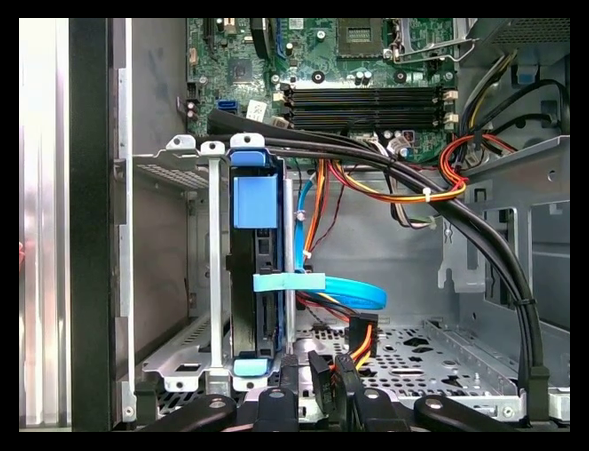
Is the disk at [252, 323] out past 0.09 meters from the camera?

Yes

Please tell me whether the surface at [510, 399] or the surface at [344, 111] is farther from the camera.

The surface at [344, 111]

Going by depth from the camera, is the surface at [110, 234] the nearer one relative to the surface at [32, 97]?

Yes

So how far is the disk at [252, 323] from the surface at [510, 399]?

0.130 meters

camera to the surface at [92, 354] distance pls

0.162 meters

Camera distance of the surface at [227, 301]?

0.185 meters

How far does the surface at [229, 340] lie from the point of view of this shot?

0.184 meters

